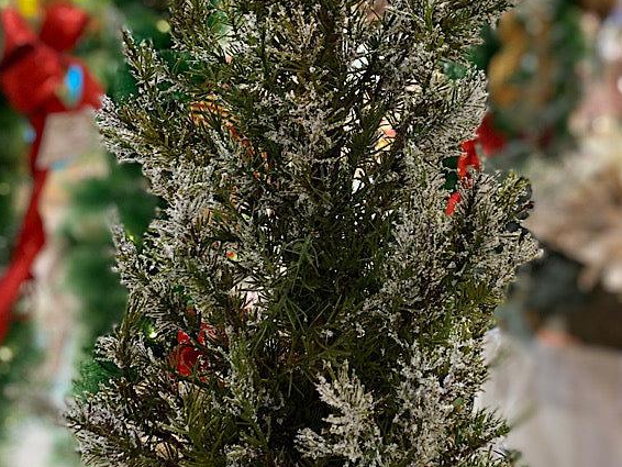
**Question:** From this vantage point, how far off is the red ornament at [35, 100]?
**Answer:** 1.571 m.

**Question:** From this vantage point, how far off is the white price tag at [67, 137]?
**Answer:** 1.619 m.

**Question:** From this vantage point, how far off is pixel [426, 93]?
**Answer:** 0.930 m.

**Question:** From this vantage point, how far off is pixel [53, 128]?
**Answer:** 1.614 m.

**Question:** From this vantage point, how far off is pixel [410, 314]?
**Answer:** 0.941 m.

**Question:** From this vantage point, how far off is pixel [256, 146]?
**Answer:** 0.940 m.

